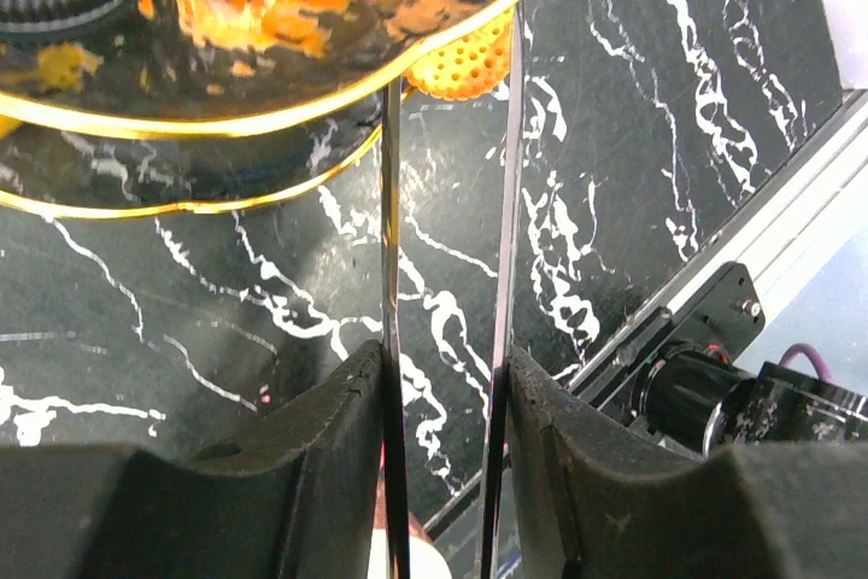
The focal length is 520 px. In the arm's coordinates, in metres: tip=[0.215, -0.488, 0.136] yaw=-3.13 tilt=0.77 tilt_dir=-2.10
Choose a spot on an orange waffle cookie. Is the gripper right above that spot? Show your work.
Orange waffle cookie: at (462, 66)
Going straight down, the gripper lands at: (339, 281)
Error right in the picture: about 0.008 m
Error up in the picture: about 0.079 m
Picture right, in the arm's axes = (cos(yaw), sin(yaw)) = (cos(-3.13), sin(-3.13)) = (-1.000, -0.012)
Picture up, in the arm's axes = (-sin(yaw), cos(yaw)) = (0.012, -1.000)
Move = error right * picture right + error up * picture up = 0.008 * (-1.000, -0.012) + 0.079 * (0.012, -1.000) = (-0.007, -0.079) m
New position = tip + move = (0.215, -0.488) + (-0.007, -0.079) = (0.208, -0.567) m
Distance to move = sqrt((-0.007)^2 + (-0.079)^2) = 0.079 m
Lined up (within 0.02 m)? 0.079 >= 0.02, so no
